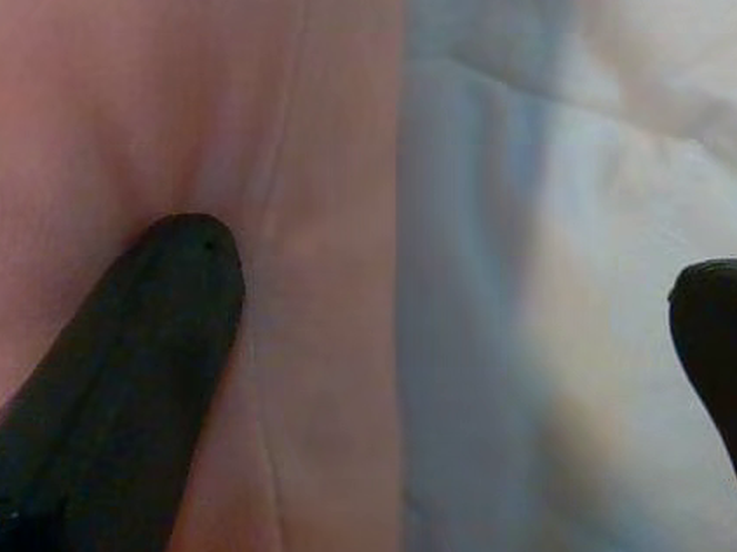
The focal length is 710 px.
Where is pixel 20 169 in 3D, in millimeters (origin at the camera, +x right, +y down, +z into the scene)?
(-43, -13, 89)

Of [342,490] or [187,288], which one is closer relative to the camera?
[187,288]

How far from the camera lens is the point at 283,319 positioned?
0.351 feet

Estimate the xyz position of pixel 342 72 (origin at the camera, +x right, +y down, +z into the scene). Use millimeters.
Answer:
(-4, -32, 111)

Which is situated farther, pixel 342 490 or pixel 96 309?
pixel 342 490

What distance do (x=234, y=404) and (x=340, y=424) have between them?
1.9 cm

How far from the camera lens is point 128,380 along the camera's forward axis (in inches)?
2.68

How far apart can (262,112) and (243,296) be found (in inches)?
1.05

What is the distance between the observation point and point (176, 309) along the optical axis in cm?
8.0

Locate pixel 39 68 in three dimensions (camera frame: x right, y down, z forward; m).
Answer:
(-0.042, -0.026, 0.089)

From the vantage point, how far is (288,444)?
0.105m

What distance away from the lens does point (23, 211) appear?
8.9 cm

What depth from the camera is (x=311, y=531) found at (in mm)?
105

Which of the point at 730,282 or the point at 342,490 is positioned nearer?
the point at 730,282

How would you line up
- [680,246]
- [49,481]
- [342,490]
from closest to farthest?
[49,481]
[342,490]
[680,246]

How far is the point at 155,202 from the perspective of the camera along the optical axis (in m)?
0.095

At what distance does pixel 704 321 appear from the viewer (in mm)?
93

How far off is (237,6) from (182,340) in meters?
0.049

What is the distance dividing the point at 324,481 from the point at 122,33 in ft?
0.228

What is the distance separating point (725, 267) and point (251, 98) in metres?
0.069

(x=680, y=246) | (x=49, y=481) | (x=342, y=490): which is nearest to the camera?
(x=49, y=481)

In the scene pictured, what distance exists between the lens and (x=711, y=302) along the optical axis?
92 millimetres

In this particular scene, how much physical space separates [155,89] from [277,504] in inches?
2.33
